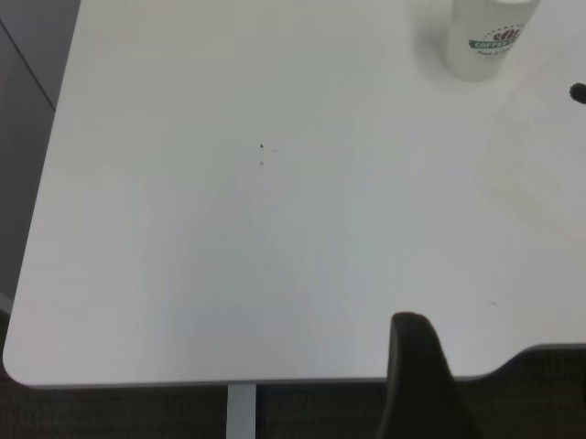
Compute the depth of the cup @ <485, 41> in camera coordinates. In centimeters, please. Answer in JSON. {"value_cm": 53.7}
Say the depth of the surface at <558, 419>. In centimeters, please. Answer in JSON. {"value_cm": 118.5}
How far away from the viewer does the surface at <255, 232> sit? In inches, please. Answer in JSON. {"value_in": 20.6}
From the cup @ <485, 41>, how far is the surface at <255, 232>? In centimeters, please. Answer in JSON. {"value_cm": 28.3}
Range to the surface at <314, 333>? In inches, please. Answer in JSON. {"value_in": 18.9}
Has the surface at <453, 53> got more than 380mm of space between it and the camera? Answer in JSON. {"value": true}
